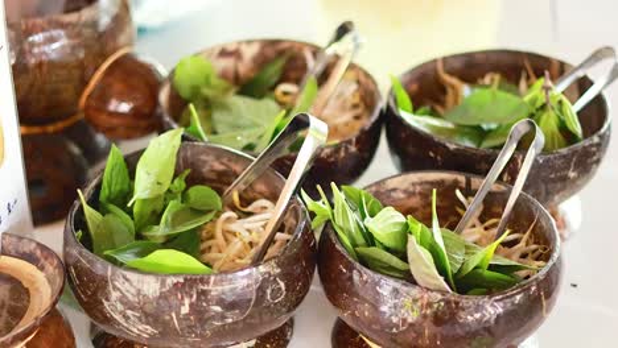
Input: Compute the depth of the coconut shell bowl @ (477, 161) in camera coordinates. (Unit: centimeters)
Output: 90.3
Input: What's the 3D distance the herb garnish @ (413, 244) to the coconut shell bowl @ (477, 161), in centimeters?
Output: 12.2
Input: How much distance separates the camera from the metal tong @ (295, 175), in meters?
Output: 0.826
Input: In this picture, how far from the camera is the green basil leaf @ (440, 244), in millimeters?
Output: 814
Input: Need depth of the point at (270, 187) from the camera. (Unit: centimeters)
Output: 87.8
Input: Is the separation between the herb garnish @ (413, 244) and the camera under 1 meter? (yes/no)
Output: yes
